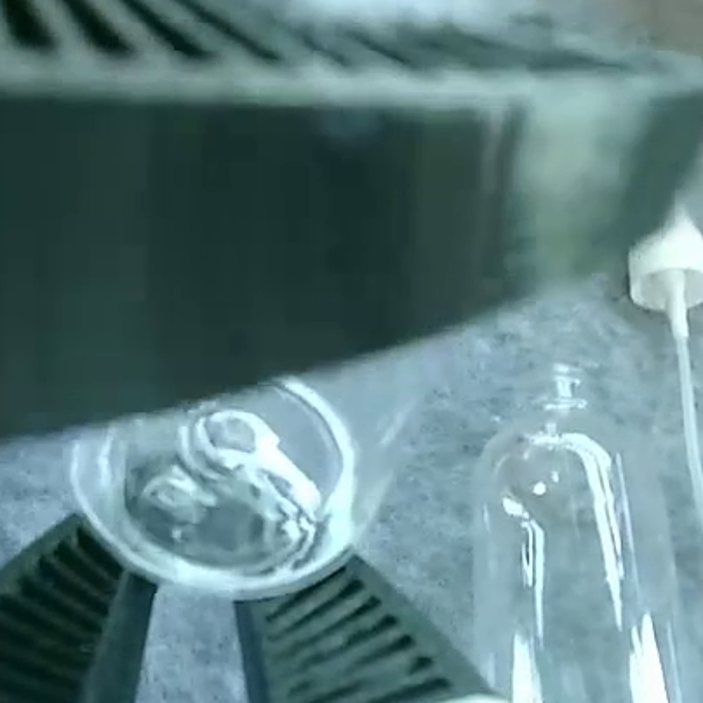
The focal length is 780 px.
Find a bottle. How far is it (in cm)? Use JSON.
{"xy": [575, 580], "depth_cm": 19.3}
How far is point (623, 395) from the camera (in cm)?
22.7
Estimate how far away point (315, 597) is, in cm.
9.5
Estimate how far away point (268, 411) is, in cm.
11.6
